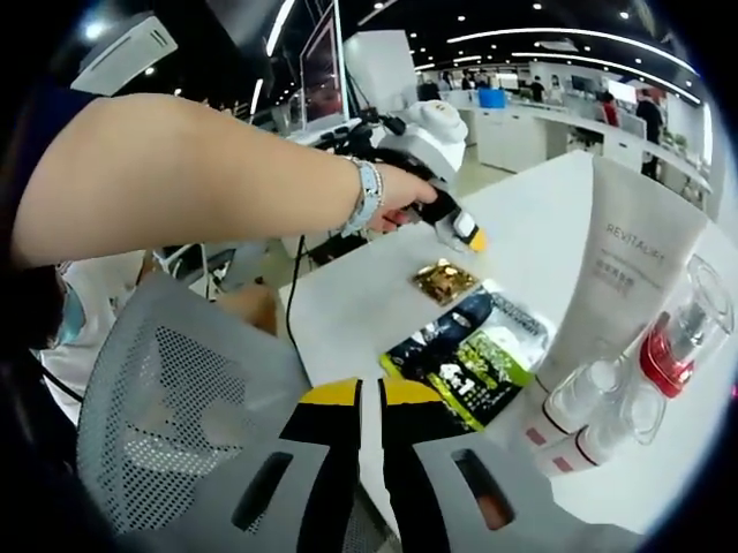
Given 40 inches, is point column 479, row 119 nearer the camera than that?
no

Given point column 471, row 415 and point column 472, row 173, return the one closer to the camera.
point column 471, row 415

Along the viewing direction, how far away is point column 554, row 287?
approximately 9.1 inches

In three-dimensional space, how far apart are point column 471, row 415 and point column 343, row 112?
approximately 16.7 inches

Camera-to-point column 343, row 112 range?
approximately 12.8 inches

